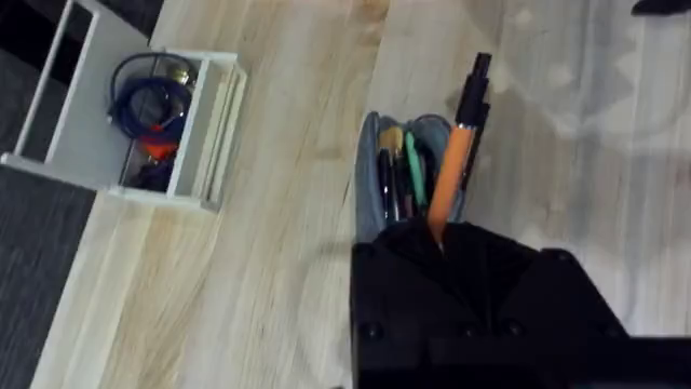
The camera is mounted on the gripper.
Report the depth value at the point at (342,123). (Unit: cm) 46.0
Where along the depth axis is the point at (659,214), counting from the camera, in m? 0.382
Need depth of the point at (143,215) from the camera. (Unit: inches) 18.8
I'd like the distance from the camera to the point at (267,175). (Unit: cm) 46.2
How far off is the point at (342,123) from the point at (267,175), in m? 0.107
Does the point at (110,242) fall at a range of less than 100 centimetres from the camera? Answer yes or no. yes
